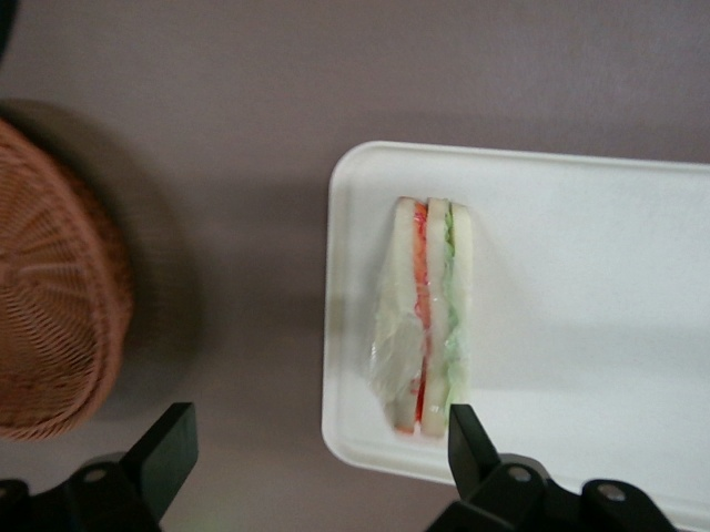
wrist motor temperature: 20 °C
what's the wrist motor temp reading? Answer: 20 °C
I'm trying to tell which is farther from the camera, the basket located at <51, 300> or the tray located at <578, 276>. Answer in a sentence. Answer: When the basket located at <51, 300> and the tray located at <578, 276> are compared by camera distance, the farther is the basket.
Which object, the sandwich located at <428, 317> or point <293, 155>, has more distance to the camera? Answer in a sentence. Answer: Looking at the sandwich located at <428, 317> and point <293, 155>, the one further back is point <293, 155>.
If you measured from the camera, would point <51, 242> or point <355, 169> be closer? Answer in a sentence. Answer: Point <51, 242> and point <355, 169> differ in depth, and the closer of them is point <355, 169>.
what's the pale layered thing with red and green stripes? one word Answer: sandwich
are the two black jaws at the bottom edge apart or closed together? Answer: They are apart.
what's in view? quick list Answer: sandwich, white tray, wicker basket, black gripper fingers
